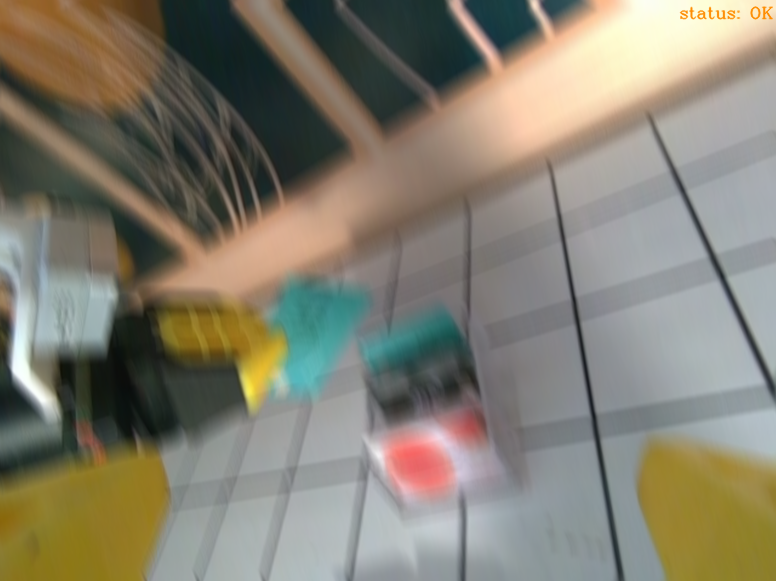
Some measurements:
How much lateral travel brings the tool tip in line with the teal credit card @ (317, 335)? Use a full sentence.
The side-to-side move that centers the gripper on the teal credit card @ (317, 335) is 0.042 m to the left.
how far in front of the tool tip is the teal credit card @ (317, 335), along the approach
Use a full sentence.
Along where the gripper points, the separation between its tips and the teal credit card @ (317, 335) is 0.164 m.
